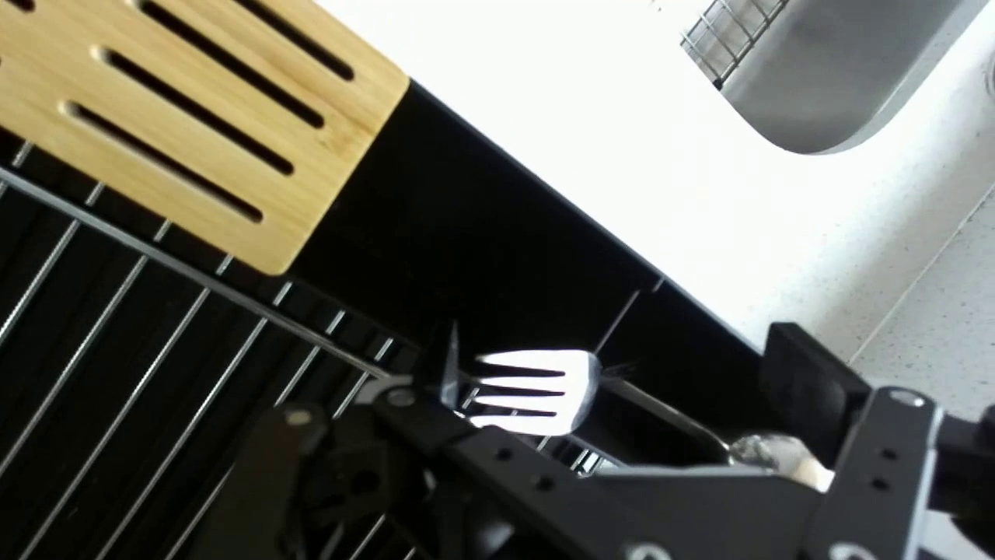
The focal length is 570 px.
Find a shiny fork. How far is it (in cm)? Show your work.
Location: (540, 379)
Edge pixels: (533, 350), (533, 434)
Size in pixels = 434 - 350 = 84 px
Real size ≈ 2.6 cm
Depth = focal length * real size / size in pixels = 570 * 2.6 / 84 = 17.6 cm
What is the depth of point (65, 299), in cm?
22.4
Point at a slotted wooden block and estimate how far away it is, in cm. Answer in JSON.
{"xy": [60, 40], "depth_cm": 11.8}
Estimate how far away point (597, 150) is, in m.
0.363
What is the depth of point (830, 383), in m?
0.127
